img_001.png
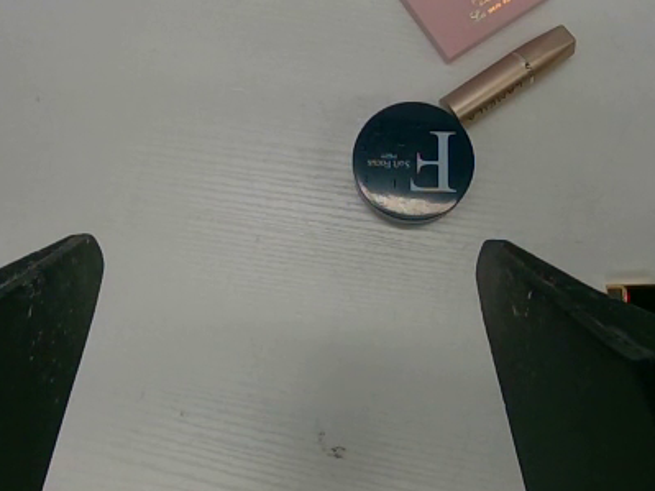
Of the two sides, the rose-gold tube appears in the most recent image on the right.
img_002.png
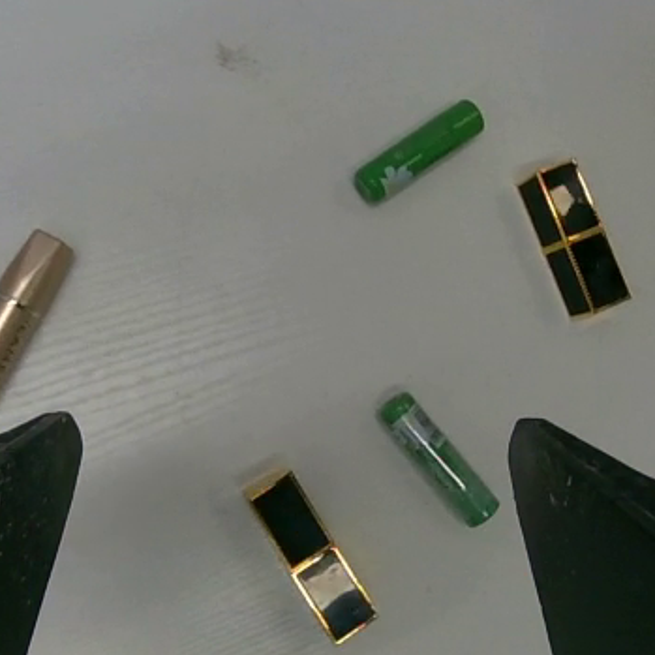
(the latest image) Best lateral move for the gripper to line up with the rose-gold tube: left.
